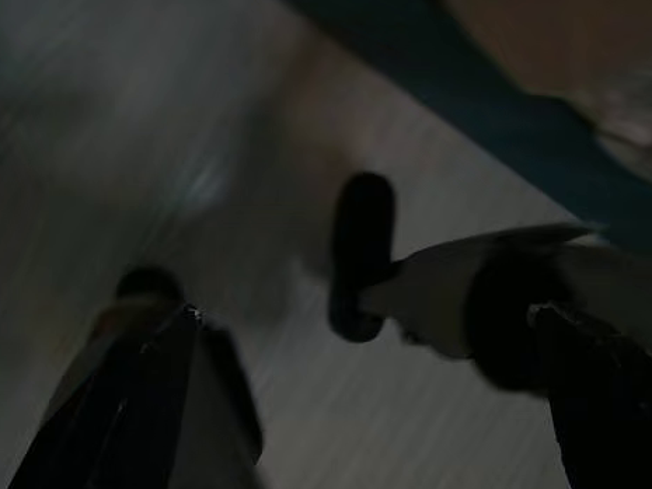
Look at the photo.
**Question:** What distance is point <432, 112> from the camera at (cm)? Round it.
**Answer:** 65 cm

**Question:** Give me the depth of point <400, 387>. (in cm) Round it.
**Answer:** 68 cm

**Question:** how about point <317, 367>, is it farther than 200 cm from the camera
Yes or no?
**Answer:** No

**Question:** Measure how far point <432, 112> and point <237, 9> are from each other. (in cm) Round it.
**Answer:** 24 cm

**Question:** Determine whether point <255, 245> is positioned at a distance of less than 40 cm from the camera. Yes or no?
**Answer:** No

